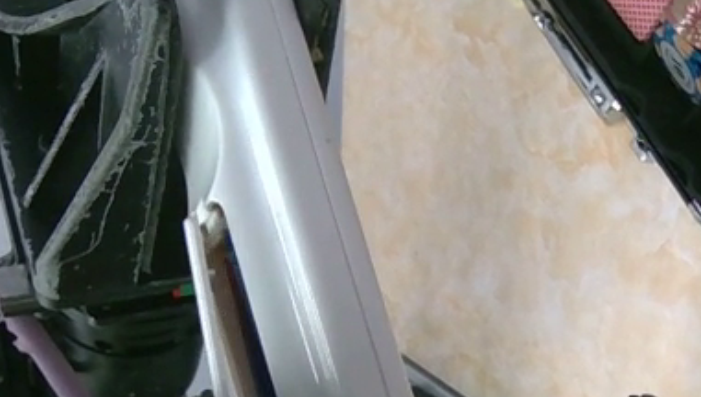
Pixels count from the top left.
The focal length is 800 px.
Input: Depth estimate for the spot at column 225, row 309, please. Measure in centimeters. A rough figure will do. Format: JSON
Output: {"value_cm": 15}
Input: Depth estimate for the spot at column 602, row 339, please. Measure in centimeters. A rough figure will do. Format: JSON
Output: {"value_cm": 45}
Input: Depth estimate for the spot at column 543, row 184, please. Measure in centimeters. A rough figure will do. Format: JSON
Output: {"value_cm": 50}
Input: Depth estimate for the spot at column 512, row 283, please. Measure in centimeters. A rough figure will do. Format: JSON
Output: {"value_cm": 53}
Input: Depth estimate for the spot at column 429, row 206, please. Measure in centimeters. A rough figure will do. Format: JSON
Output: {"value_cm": 62}
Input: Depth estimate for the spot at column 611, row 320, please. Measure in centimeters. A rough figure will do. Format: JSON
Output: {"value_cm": 44}
